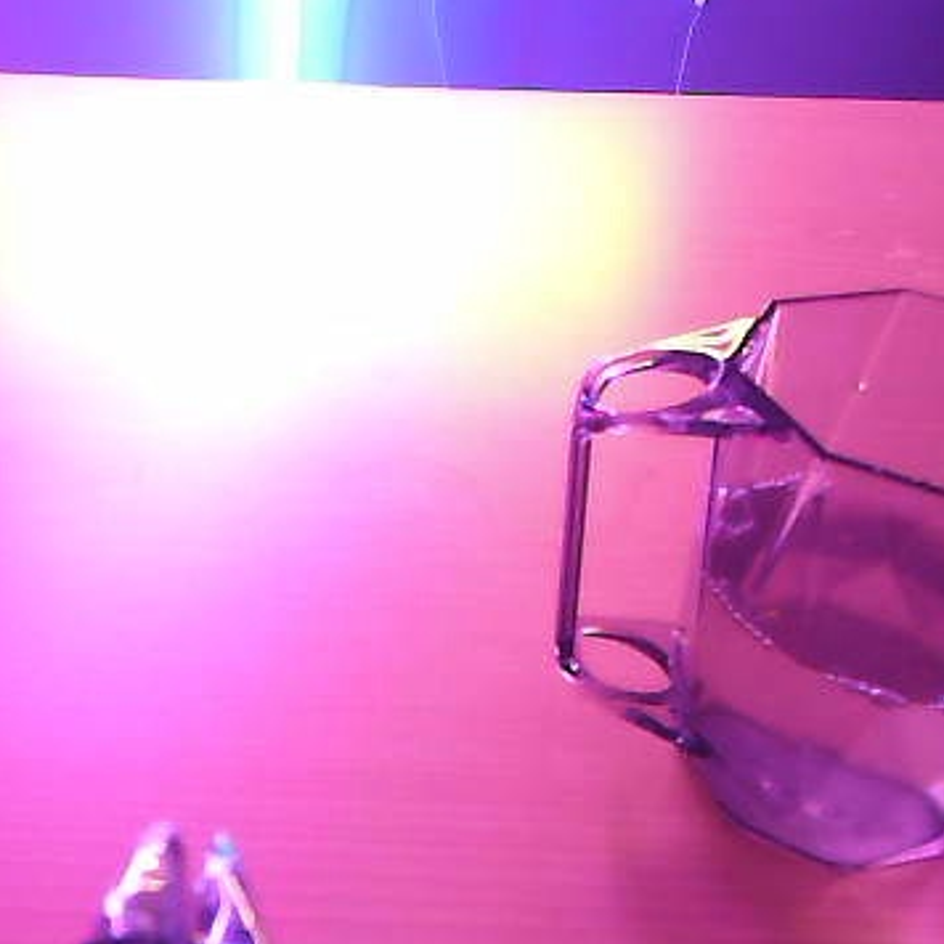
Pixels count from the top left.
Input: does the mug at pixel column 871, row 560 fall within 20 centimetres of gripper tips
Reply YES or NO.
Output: YES
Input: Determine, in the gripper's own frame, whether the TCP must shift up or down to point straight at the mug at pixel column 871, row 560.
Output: down
